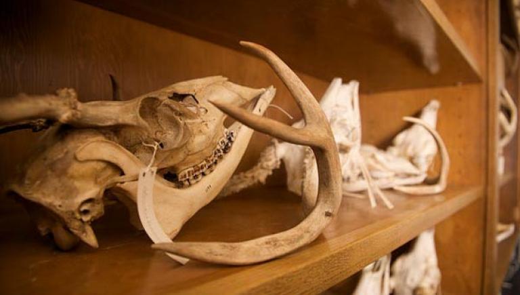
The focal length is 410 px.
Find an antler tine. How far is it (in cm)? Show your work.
Location: (267, 124)
Opposite edges: (210, 101), (314, 143)
Size in pixels = √((314 − 210)² + (143 − 101)²) = 112 px
Real size ≈ 9.9 cm
Distance = focal length × real size ÷ size in pixels = 410 × 9.9 ÷ 112 = 36.2 cm
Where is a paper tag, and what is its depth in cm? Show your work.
Location: (150, 211)
Opposite edges: (139, 171), (179, 262)
Size in pixels = √((179 − 139)² + (262 − 171)²) = 99 px
Real size ≈ 9.1 cm
Distance = focal length × real size ÷ size in pixels = 410 × 9.1 ÷ 99 = 37.7 cm
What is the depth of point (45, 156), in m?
0.352
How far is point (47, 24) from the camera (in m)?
0.549
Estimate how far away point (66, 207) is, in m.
0.343
